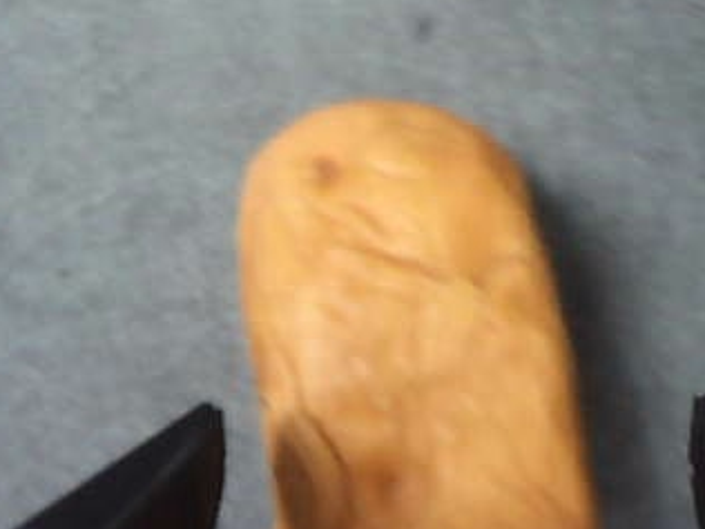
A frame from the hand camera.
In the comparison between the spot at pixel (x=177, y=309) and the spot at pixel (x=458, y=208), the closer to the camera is the spot at pixel (x=458, y=208).
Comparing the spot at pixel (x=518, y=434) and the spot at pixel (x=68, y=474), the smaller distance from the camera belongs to the spot at pixel (x=518, y=434).
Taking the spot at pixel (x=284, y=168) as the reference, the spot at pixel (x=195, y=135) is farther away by 4.7cm.
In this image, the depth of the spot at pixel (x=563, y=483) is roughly 13.3cm.
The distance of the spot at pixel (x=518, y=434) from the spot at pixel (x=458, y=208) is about 3.3cm.
